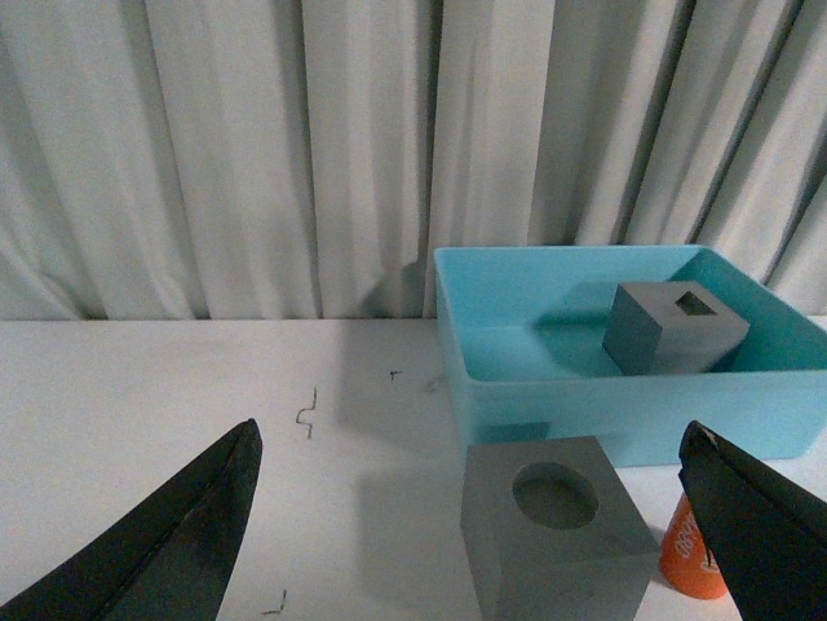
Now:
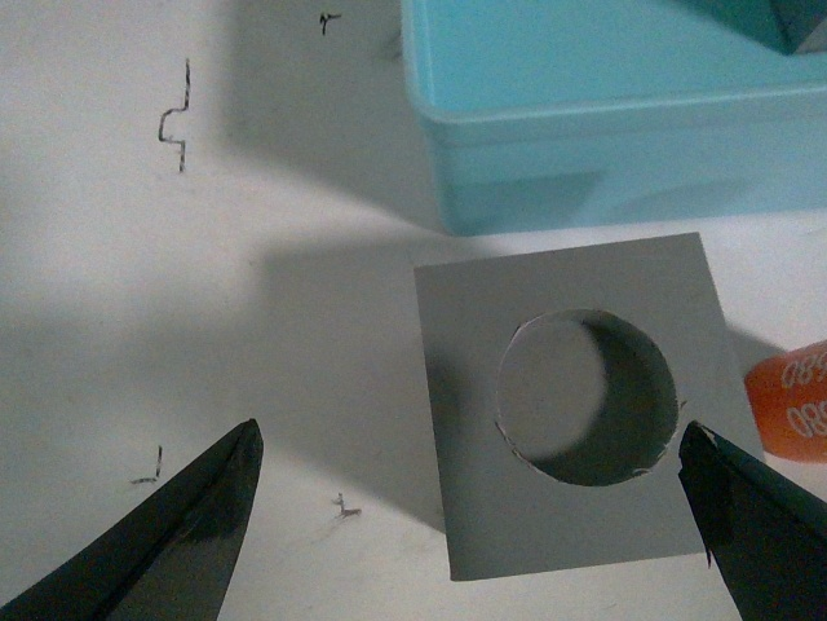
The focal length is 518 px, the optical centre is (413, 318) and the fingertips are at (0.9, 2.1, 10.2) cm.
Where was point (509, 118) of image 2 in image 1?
[507, 384]
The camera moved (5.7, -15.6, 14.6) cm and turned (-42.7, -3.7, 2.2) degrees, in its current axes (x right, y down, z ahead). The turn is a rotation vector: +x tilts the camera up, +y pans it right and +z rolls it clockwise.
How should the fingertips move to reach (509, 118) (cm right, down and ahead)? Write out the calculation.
Match in image 1: (507, 384)
Lens distortion: small
Corrected for the turn = (507, 384) rotated by (42.7, 3.7, -2.2) degrees = (563, -59)
Disparity in y = -59 - 118 = -177 px
Pixels from centre = -59 - 318 = -377 px
Depth = (focal length × move down - pixels from centre × move ahead) / disparity = (518 × (-15.6) - (-377) × 14.6) / (-177) = (-8080.8 - (-5504.2)) / (-177) = -2576.6 / (-177) = 14.6 cm
Right of the camera = (x - centre x) × depth / focal length = (509 - 413) × 14.6 / 518 = 2.7 cm
Down from the camera = (y - centre y) × depth / focal length = (118 - 318) × 14.6 / 518 = -5.6 cm
Offset = (right, down, depth) - fingertips = (2.7, -5.6, 14.6) - (0.9, 2.1, 10.2) = (1.8, -7.7, 4.4) cm
Would the fingertips close on that exact spot? no
